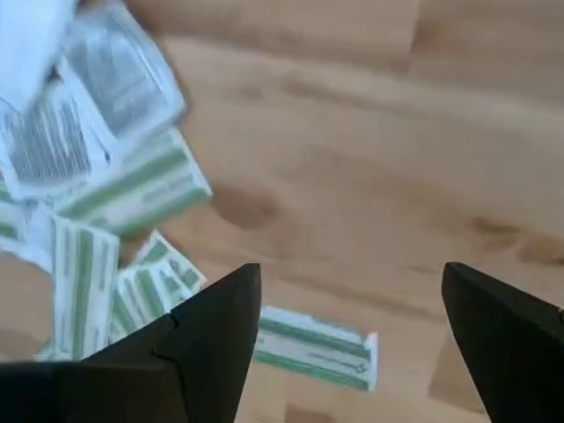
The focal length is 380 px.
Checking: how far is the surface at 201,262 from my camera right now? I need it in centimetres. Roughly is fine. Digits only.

19

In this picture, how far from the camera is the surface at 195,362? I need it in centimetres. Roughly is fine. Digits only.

7

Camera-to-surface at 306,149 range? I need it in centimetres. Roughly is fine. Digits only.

15

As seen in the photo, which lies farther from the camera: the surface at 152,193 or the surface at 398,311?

surface at 152,193

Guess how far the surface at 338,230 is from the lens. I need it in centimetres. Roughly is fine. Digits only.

16

